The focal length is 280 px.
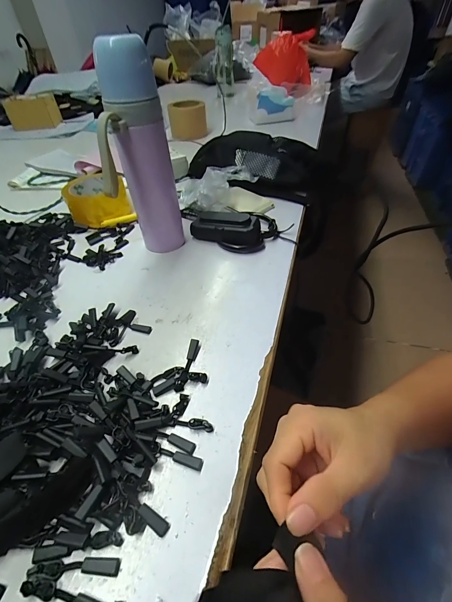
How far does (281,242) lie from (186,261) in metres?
0.152

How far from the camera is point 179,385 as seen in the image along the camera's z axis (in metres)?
0.283

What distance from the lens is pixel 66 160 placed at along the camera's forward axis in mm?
673

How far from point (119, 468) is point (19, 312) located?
237mm

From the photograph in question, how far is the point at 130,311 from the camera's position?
0.353 m

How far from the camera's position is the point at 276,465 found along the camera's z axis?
0.178 metres

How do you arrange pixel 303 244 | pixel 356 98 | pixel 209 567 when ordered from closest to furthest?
pixel 209 567 → pixel 303 244 → pixel 356 98

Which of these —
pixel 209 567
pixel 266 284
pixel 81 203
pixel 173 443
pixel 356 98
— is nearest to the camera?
pixel 209 567

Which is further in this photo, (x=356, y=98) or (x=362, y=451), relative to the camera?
(x=356, y=98)

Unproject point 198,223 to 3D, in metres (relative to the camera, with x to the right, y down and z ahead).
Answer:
(-0.042, -0.122, 0.445)

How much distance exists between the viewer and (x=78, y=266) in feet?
1.402

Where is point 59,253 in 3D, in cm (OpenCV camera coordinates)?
(-26.1, -7.5, 44.7)

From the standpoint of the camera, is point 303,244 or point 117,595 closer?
point 117,595

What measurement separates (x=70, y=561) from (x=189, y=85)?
1.719 metres

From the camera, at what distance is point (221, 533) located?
205 millimetres

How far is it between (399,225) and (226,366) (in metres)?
2.276

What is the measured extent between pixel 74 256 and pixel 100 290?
10.2cm

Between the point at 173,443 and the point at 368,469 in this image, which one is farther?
the point at 173,443

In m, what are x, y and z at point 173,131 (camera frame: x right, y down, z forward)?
(-0.155, -0.498, 0.833)

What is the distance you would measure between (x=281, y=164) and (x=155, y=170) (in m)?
0.250

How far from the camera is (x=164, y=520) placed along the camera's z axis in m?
0.208

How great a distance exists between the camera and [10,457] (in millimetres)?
223

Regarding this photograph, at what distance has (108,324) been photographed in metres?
0.339
